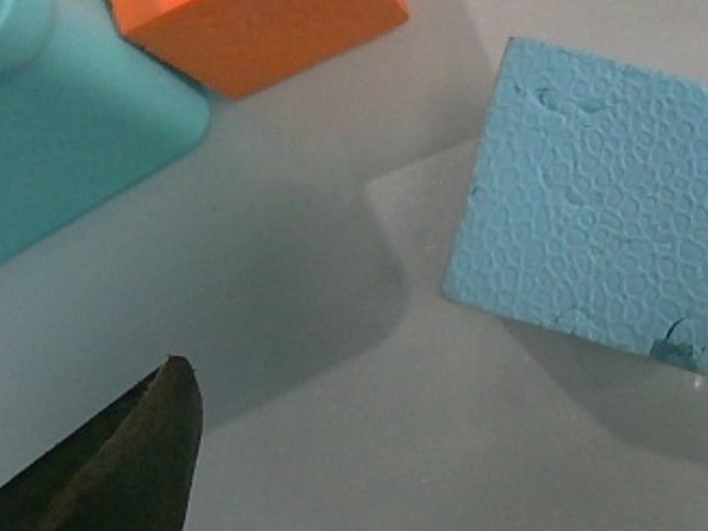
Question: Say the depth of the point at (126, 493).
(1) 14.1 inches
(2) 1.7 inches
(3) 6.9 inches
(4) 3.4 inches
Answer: (4) 3.4 inches

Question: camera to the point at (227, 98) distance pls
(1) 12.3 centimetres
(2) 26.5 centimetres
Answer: (2) 26.5 centimetres

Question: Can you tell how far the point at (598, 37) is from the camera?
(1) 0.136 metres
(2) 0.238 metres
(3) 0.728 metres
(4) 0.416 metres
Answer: (2) 0.238 metres

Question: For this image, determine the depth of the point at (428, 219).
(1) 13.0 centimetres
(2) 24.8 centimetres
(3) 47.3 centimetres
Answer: (2) 24.8 centimetres

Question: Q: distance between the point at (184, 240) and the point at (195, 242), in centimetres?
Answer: 0.4 centimetres

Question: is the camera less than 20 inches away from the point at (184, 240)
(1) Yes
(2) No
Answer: (1) Yes

